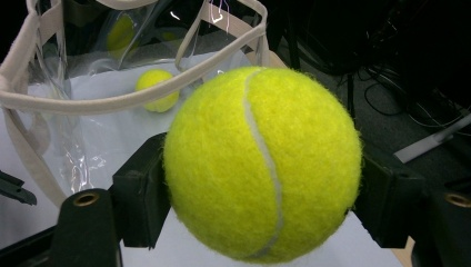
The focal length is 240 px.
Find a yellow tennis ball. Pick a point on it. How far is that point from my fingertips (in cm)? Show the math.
Where the fingertips would meet: at (254, 147), depth ≈ 11.2 cm
Yellow tennis ball: at (262, 150), depth ≈ 6.2 cm
Ahead = object depth - fingertip depth = 6.2 - 11.2 = -5.0 cm
Right of the fingertips ≈ -0.2 cm
Down from the fingertips ≈ -0.2 cm
Total distance = √(ahead² + right² + down²) = √((-5.0)² + (-0.2)² + (-0.2)²) = 5.0 cm
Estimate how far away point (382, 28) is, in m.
1.55
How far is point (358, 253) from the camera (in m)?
0.33
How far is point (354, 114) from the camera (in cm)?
141.1
